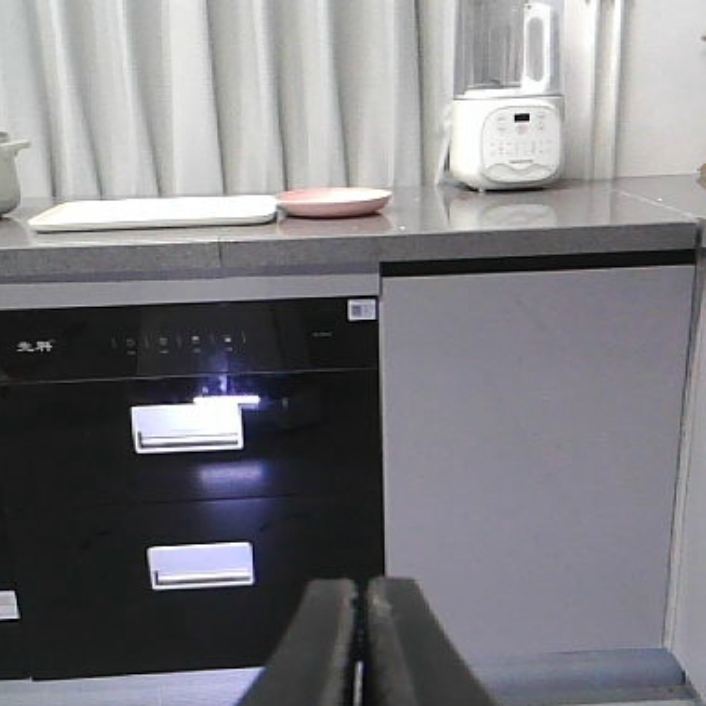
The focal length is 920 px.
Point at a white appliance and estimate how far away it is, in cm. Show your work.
Pixel: (506, 125)
Edge pixels: (459, 94), (560, 94)
Span in pixels = 560 − 459 = 101 px
Actual span ≈ 18.1 cm
Depth = focal length × actual span ÷ span in pixels = 920 × 18.1 ÷ 101 = 164.9 cm
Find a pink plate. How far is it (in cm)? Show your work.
Pixel: (340, 199)
Edge pixels: (277, 202), (387, 202)
Span in pixels = 387 − 277 = 110 px
Actual span ≈ 17.6 cm
Depth = focal length × actual span ÷ span in pixels = 920 × 17.6 ÷ 110 = 147.2 cm
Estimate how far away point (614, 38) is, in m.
1.80
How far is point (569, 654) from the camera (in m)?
1.58
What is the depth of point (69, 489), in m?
1.43
